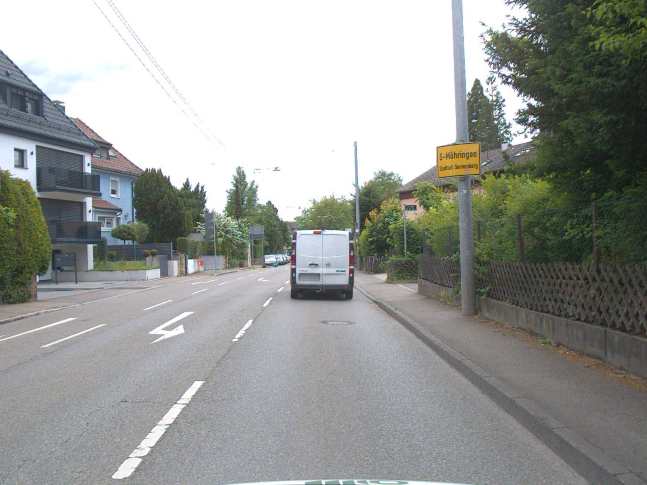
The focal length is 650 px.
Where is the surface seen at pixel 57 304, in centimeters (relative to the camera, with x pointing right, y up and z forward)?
(-785, -176, 1925)

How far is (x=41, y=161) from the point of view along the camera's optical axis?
34854mm

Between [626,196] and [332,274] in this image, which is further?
[332,274]

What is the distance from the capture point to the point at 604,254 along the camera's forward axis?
8.69 meters

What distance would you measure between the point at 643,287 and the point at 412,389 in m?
2.49

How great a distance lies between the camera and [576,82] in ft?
23.4

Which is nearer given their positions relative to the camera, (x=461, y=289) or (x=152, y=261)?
(x=461, y=289)

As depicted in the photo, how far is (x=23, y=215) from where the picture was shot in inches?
749

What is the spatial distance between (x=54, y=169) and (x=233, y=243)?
108 ft

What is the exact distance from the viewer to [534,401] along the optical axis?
19.1 feet

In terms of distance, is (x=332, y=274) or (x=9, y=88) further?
(x=9, y=88)

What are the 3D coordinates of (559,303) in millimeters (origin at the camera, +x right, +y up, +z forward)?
(3234, -797, 8935)

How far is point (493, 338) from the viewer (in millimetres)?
9408

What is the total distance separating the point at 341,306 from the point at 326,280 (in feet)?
6.43

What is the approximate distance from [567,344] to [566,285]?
2.36 feet

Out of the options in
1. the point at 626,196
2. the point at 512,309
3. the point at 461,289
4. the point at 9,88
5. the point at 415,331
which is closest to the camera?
the point at 626,196

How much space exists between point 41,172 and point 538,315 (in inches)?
1227

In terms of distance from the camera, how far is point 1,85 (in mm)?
32635

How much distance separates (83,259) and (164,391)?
113 ft

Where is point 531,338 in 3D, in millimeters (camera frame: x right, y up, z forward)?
(2903, -1278, 9123)

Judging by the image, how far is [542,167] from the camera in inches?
408

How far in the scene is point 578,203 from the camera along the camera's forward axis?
10135mm

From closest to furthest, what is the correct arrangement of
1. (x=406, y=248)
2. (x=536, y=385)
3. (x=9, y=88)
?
(x=536, y=385), (x=406, y=248), (x=9, y=88)
